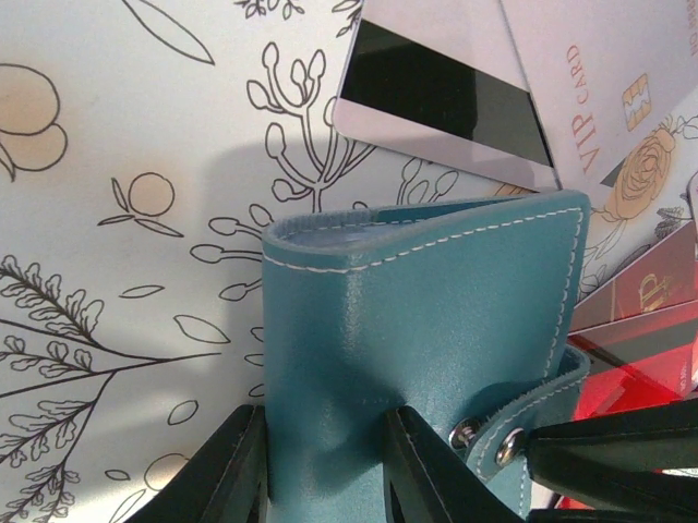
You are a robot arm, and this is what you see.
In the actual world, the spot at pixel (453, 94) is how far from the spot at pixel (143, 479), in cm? 9.4 centimetres.
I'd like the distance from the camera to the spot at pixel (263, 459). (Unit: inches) 3.5 inches.
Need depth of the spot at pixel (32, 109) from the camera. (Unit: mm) 58 millimetres.
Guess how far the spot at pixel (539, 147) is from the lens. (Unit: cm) 10.7 centimetres.
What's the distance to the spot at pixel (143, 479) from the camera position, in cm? 8.7 centimetres.
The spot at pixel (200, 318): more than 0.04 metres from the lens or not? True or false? True.
